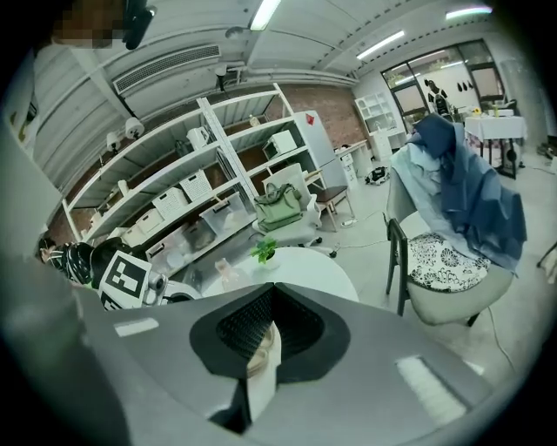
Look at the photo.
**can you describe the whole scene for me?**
it's a bright indoor workspace seen through a fisheye lens, with the gripper at the bottom. white shelves holding bins and boxes stand against a brick wall, and there's a round white table with a small green plant on it. on the right, a chair has blue fabric draped over it, and there are windows and another table in the background.

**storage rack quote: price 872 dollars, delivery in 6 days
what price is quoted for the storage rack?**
872 dollars

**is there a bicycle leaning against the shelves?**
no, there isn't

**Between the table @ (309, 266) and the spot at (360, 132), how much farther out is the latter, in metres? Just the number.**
2.66

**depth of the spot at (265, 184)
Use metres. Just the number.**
1.34

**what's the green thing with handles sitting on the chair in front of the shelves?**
a green bag

